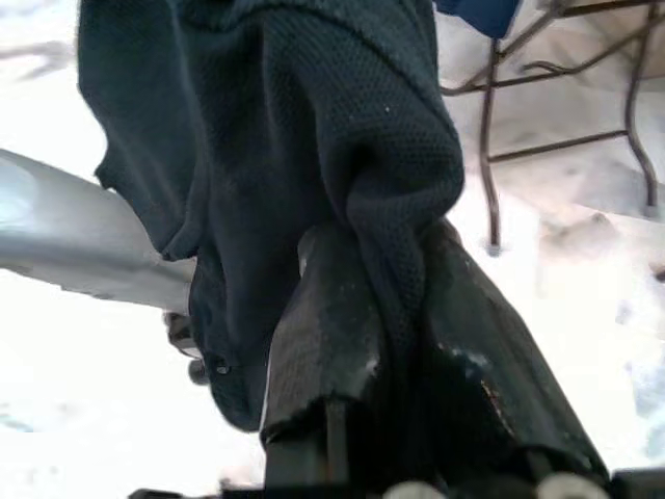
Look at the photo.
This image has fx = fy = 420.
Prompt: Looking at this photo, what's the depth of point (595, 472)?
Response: It's about 2.5 inches away.

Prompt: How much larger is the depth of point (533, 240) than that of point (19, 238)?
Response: Looks like 28.9 inches.

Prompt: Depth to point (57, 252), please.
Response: 11.9 inches from the camera.

